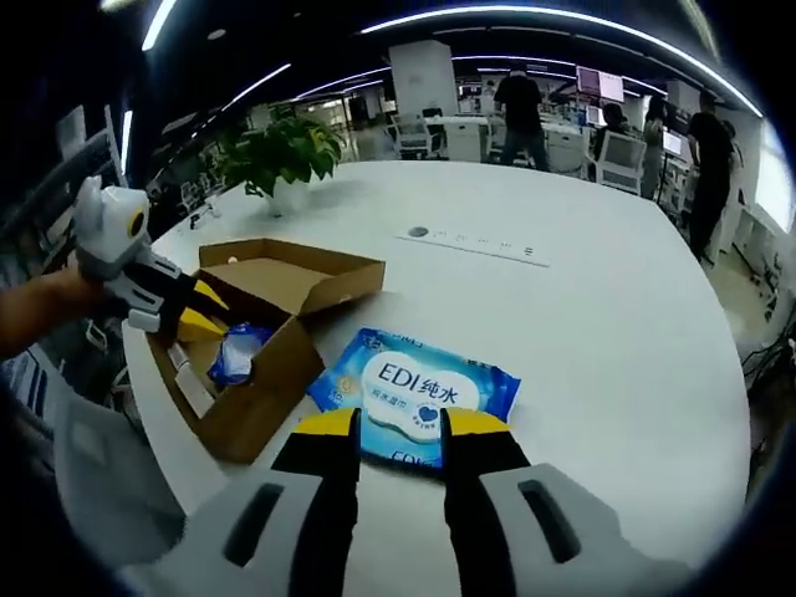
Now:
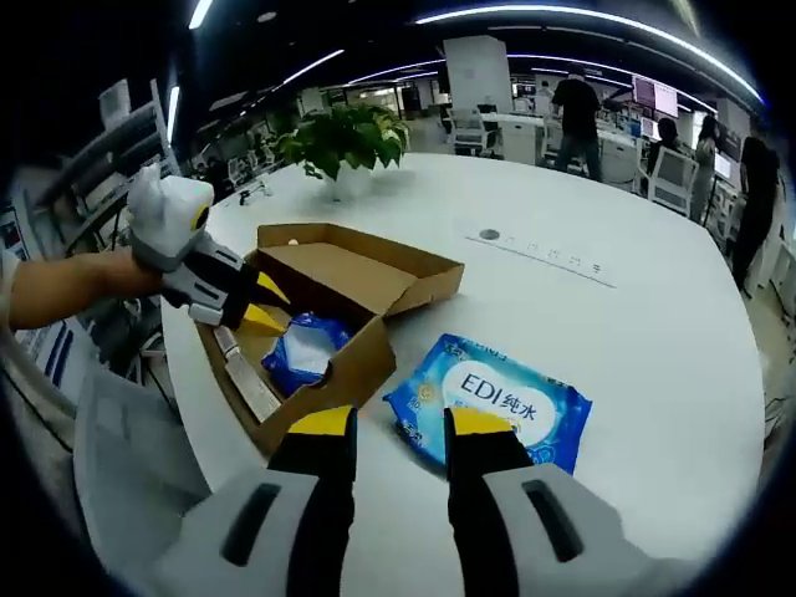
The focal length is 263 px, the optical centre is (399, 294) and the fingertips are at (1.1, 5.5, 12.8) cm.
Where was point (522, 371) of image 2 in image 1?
[440, 355]
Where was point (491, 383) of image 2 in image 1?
[408, 370]
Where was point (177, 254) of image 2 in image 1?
[116, 260]
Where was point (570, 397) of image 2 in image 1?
[495, 377]
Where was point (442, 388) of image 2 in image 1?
[361, 379]
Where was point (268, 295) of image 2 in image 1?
[206, 302]
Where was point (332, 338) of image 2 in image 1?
[262, 343]
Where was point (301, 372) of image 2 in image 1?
[236, 375]
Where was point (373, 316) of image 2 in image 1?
[290, 317]
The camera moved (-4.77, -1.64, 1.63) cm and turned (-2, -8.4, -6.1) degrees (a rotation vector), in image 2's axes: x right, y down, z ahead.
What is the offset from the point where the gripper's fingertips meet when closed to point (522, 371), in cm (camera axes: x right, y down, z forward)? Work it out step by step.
Match in image 1: (440, 355)
Lens distortion: too large to triangulate
Estimated depth ≈ 22.1 cm
Right of the camera ≈ 11.7 cm
Down from the camera ≈ 7.3 cm
From the fingertips = (right, down, depth) − fingertips = (11.7, 7.3, 22.1) − (1.1, 5.5, 12.8) = (10.6, 1.8, 9.3) cm
Between the fingers? no
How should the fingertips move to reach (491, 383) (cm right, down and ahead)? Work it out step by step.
Match in image 1: (408, 370)
Lens distortion: too large to triangulate
Estimated depth ≈ 21.9 cm
Right of the camera ≈ 8.5 cm
Down from the camera ≈ 8.2 cm
From the fingertips = (right, down, depth) − fingertips = (8.5, 8.2, 21.9) − (1.1, 5.5, 12.8) = (7.4, 2.7, 9.1) cm
Between the fingers? no
